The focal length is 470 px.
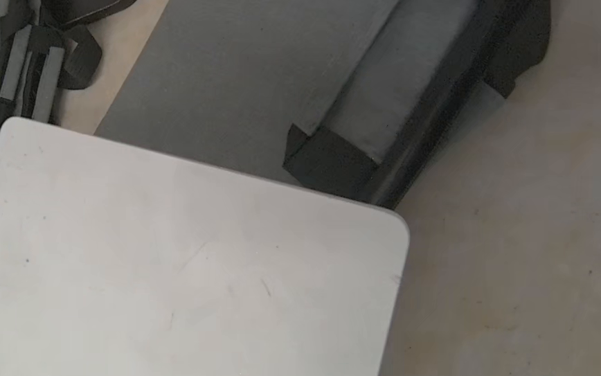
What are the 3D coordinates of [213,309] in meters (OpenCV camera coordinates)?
(-0.037, 0.047, 0.194)

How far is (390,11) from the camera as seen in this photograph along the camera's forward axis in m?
0.323

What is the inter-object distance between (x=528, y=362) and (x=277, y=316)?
6.69 inches

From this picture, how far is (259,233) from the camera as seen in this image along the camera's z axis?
190mm

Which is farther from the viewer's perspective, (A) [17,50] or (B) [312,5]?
(A) [17,50]

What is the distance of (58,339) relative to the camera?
0.668 feet

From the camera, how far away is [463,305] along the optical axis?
1.041 feet

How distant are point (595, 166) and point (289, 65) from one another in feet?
0.594

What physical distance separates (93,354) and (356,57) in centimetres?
23.7

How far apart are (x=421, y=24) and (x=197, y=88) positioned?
0.583 feet

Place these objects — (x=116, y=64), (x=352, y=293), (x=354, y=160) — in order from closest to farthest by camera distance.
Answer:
(x=352, y=293)
(x=354, y=160)
(x=116, y=64)

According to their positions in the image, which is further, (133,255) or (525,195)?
(525,195)

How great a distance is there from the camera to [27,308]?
20.5 centimetres

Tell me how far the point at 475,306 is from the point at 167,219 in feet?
0.651

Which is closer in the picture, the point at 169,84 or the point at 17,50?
the point at 169,84

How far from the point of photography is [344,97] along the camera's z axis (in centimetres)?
32.8

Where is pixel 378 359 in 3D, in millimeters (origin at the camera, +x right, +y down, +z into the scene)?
(24, 56, 186)

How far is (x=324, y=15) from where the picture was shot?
348mm

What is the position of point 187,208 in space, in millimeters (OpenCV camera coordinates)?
(-48, 8, 194)

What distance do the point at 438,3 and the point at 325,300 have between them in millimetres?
204

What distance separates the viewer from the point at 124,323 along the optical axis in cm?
19.9

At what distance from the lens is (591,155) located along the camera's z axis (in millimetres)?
308

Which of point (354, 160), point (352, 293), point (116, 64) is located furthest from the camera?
point (116, 64)
